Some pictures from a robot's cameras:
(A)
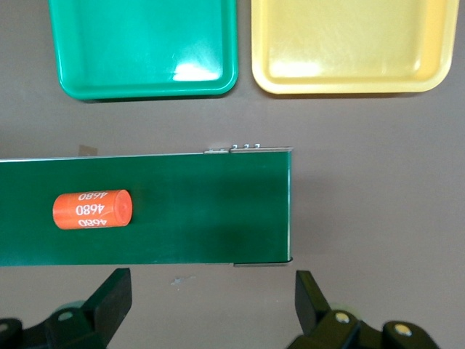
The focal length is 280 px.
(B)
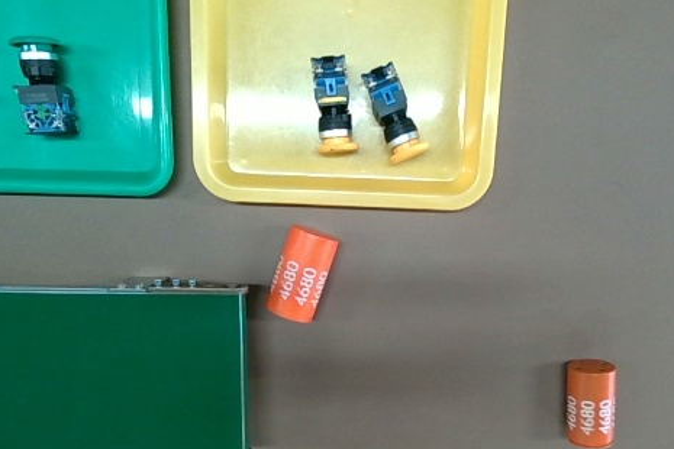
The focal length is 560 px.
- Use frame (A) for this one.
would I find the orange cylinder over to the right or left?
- left
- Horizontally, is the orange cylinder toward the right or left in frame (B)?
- right
